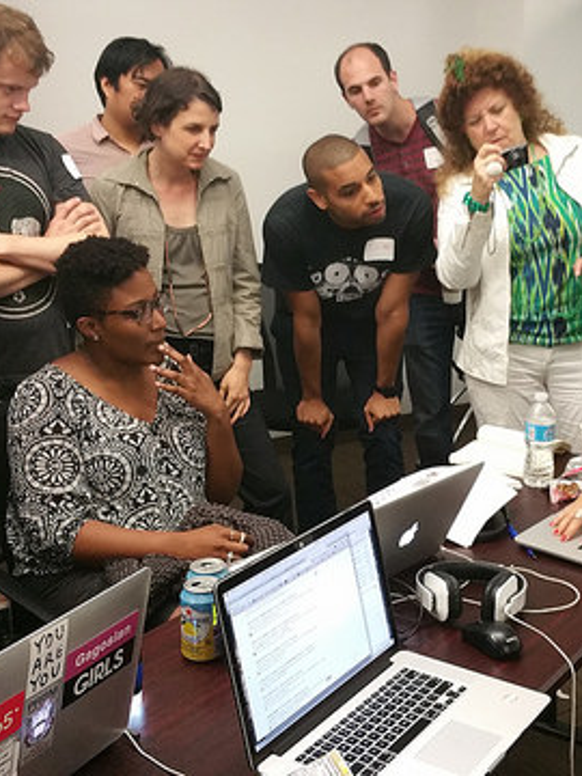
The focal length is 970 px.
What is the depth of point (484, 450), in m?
2.41
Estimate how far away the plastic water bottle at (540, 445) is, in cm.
228.3
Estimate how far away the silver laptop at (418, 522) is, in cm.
179.8
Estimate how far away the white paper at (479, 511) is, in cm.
202.5
